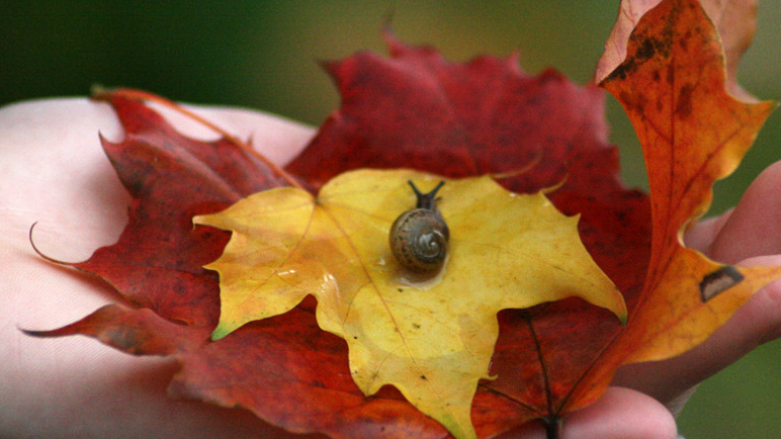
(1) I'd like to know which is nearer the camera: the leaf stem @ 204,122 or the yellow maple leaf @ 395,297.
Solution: the yellow maple leaf
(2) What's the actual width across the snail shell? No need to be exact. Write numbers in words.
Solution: one centimetre
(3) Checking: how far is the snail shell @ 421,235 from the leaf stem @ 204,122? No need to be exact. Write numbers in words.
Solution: six centimetres
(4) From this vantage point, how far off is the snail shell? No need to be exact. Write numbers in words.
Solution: twenty centimetres
